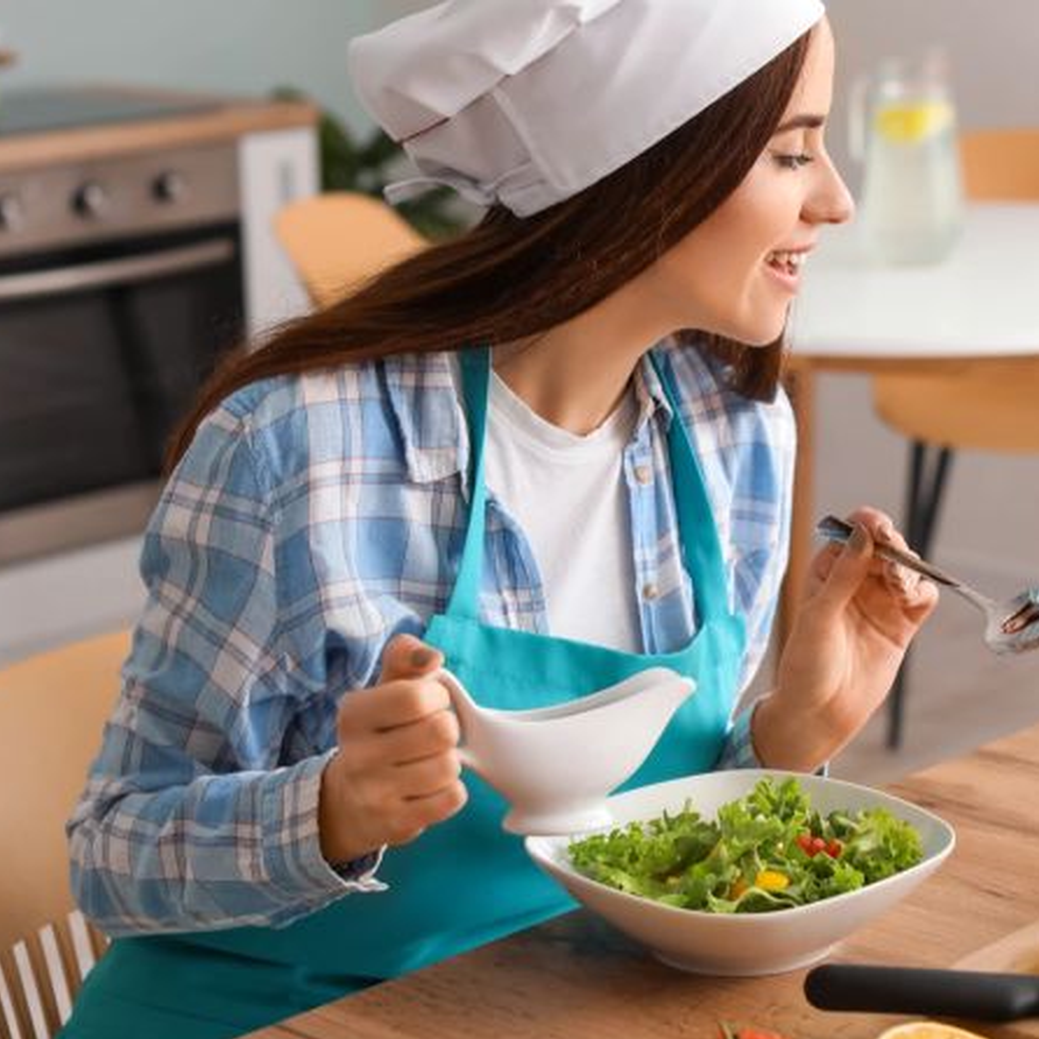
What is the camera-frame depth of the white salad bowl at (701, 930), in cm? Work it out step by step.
Opposite edges: (526, 849), (954, 849)
Actual size across the line of sight ≈ 21.4 cm
Size in pixels = 954 − 526 = 428 px
Focal length ≈ 2590 px
Distance = focal length × actual size / size in pixels = 2590 × 21.4 / 428 = 129.5 cm
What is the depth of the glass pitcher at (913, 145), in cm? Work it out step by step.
Opposite edges: (898, 56), (915, 266)
Actual size across the line of sight ≈ 28.0 cm
Size in pixels = √((915 − 898)² + (266 − 56)²) = 211 px
Distance = focal length × actual size / size in pixels = 2590 × 28.0 / 211 = 343.7 cm
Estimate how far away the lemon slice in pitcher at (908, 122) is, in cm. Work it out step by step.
Opposite edges: (873, 122), (953, 122)
Actual size across the line of sight ≈ 10.6 cm
Size in pixels = 953 − 873 = 80 px
Distance = focal length × actual size / size in pixels = 2590 × 10.6 / 80 = 343.2 cm
